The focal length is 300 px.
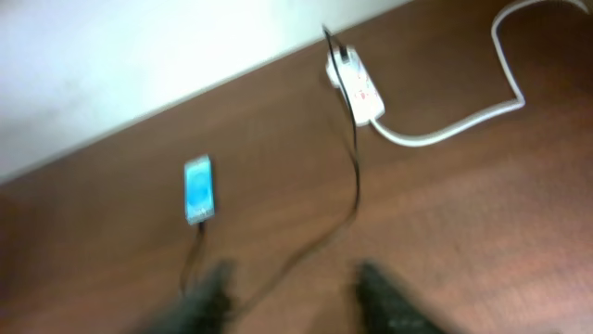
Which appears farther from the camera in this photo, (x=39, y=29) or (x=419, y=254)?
(x=39, y=29)

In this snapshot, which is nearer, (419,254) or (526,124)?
(419,254)

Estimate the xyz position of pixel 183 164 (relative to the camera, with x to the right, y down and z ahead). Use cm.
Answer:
(-26.8, -0.4, 73.1)

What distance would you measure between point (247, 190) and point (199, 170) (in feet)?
0.47

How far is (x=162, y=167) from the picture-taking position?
2.462ft

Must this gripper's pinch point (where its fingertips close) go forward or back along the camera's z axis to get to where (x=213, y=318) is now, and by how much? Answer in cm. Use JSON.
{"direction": "back", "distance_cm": 1.8}

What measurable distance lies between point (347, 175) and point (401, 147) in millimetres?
113

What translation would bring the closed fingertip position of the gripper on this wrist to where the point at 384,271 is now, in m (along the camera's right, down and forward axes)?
(0.144, 0.131, 0.378)

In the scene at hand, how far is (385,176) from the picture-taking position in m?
0.55

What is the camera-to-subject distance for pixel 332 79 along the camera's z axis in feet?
2.12

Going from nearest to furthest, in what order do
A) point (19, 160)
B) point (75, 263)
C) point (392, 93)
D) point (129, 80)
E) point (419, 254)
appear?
1. point (419, 254)
2. point (392, 93)
3. point (75, 263)
4. point (129, 80)
5. point (19, 160)

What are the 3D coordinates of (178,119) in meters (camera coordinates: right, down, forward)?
(-0.317, -0.129, 0.824)

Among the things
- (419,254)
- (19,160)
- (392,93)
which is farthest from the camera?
(19,160)

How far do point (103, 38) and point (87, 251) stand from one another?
49.1 centimetres

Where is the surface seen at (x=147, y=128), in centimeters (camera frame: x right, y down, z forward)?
(-41.5, -10.7, 85.1)

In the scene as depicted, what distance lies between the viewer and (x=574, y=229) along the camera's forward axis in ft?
1.38

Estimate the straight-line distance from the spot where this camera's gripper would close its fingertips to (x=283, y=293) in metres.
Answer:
0.45

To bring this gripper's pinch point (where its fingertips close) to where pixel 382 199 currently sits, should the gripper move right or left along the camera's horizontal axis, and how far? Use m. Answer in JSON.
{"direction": "right", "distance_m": 0.156}

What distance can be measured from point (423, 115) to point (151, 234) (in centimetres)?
62.2

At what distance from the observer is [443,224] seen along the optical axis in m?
0.48

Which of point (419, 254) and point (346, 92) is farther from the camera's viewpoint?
point (346, 92)

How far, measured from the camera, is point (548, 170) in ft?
1.53

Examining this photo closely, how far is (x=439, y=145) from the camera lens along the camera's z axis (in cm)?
54.5

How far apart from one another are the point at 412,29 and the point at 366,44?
111 mm

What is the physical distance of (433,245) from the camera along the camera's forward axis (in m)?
0.47

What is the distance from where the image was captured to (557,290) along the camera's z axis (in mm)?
395

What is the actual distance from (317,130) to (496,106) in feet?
1.11
